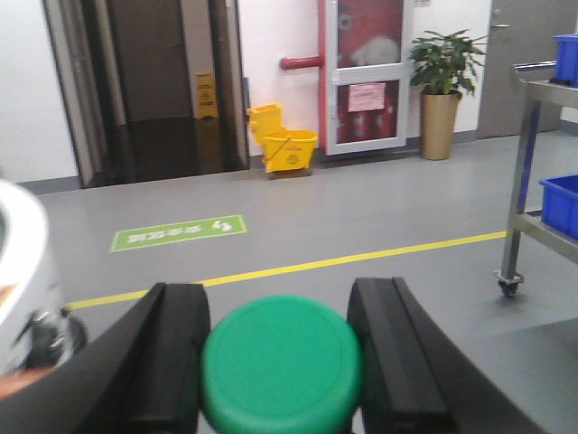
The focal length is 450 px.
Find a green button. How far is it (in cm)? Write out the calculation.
Location: (282, 374)
Edge pixels: (202, 364), (360, 364)
Span in the image = 360 - 202 = 158 px
True span ≈ 3.2 cm
Distance = focal length · true span / span in the image = 450 · 3.2 / 158 = 9.1 cm
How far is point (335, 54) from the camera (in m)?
3.340
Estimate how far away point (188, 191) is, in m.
3.325
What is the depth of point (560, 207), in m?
1.553
